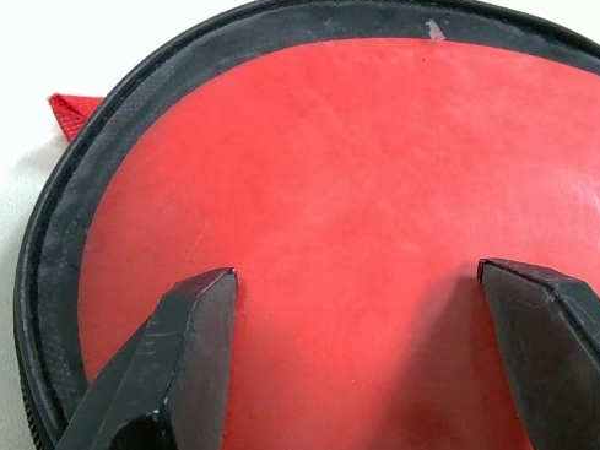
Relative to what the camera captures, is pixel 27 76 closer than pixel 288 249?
No

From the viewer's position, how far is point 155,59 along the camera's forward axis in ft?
0.436

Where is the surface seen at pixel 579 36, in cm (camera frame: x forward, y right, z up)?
(14.9, 8.9, 6.0)

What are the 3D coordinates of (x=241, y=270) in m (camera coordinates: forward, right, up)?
(0.109, -0.013, -0.010)

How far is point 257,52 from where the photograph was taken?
141mm

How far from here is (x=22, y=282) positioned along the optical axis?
0.336ft

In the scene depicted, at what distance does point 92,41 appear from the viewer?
0.537 feet

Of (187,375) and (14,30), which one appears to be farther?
(14,30)

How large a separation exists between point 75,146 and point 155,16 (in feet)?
0.251

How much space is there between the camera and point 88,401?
63 millimetres

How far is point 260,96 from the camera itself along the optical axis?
0.133 m

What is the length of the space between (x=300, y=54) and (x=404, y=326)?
0.083m

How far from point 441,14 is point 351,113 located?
5.3 centimetres

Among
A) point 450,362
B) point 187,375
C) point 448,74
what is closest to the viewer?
point 187,375

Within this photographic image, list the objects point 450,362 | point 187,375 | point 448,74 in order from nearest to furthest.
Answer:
point 187,375
point 450,362
point 448,74

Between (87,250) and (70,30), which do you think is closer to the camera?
(87,250)

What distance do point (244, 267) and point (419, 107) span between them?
2.58 inches

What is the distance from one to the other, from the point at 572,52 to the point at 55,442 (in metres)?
0.171

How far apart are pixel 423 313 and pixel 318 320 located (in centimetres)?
2.4

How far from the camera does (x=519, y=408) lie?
87 millimetres

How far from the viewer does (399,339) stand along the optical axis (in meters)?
0.103

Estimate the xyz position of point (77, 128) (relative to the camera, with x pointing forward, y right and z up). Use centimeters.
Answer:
(12.9, -5.9, 2.6)

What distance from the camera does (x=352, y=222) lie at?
0.113 meters
